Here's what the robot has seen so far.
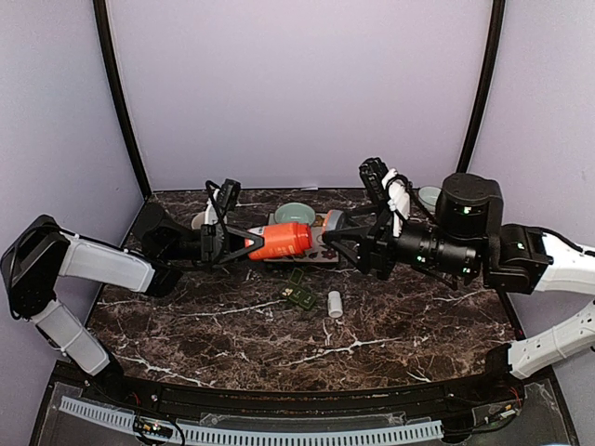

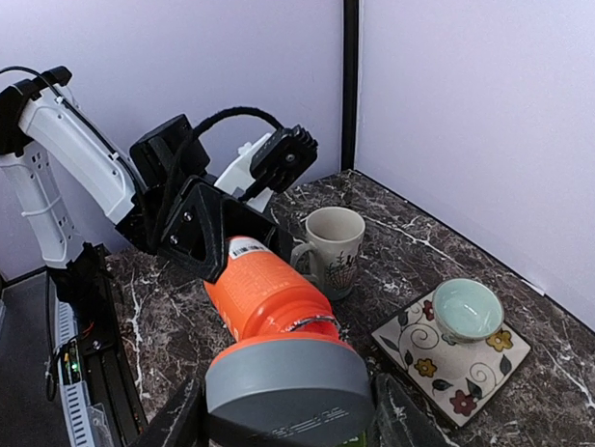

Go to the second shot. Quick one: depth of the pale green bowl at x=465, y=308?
47.5 cm.
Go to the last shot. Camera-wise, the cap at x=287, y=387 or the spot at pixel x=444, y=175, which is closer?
The cap at x=287, y=387.
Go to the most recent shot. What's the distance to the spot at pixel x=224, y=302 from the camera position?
18.3 cm.
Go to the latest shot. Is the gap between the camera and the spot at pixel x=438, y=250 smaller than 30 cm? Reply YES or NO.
NO.
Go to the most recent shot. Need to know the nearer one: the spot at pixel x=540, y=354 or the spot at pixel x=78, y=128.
The spot at pixel x=78, y=128.
